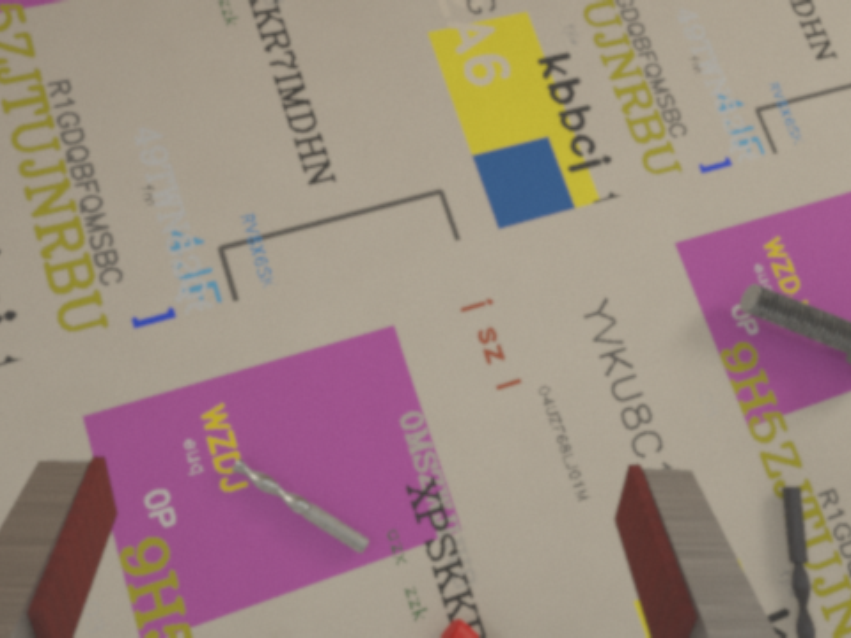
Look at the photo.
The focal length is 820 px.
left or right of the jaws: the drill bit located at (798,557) Right for the drill bit located at (798,557).
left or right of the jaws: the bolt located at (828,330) Right for the bolt located at (828,330).
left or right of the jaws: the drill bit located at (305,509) Left for the drill bit located at (305,509).
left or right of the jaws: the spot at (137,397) Left for the spot at (137,397).
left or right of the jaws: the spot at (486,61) Right for the spot at (486,61).
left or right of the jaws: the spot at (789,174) Right for the spot at (789,174).
